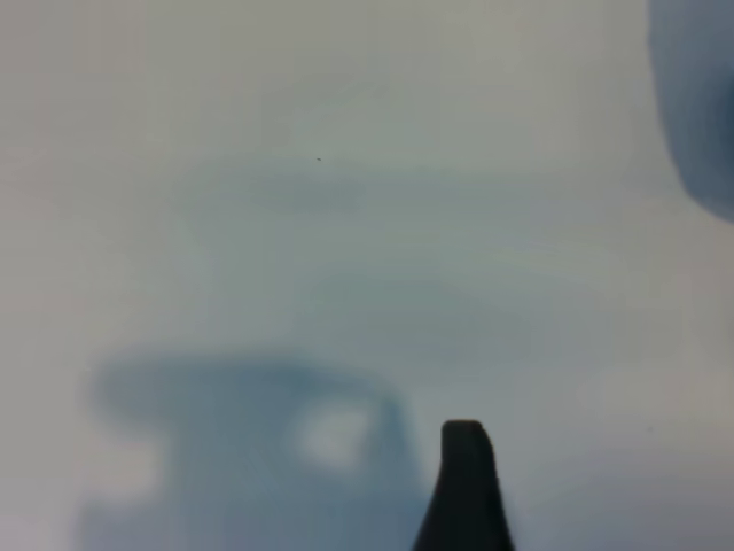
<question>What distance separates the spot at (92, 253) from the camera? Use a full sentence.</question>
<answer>The photo places the spot at (92, 253) at a depth of 11 inches.</answer>
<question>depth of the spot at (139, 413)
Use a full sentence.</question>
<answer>The camera is separated from the spot at (139, 413) by 10 inches.</answer>
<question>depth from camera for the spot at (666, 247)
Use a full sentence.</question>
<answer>From the viewpoint of this photo, the spot at (666, 247) is 11 inches away.</answer>
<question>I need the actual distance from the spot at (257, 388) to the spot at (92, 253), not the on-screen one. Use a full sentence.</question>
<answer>Taking depth into account, the spot at (257, 388) and the spot at (92, 253) are 4 inches apart.</answer>
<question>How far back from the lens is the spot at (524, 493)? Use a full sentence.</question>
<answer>The spot at (524, 493) lies at roughly 9 inches from the camera.</answer>
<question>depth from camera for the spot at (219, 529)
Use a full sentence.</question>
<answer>In this image, the depth of the spot at (219, 529) is roughly 9 inches.</answer>
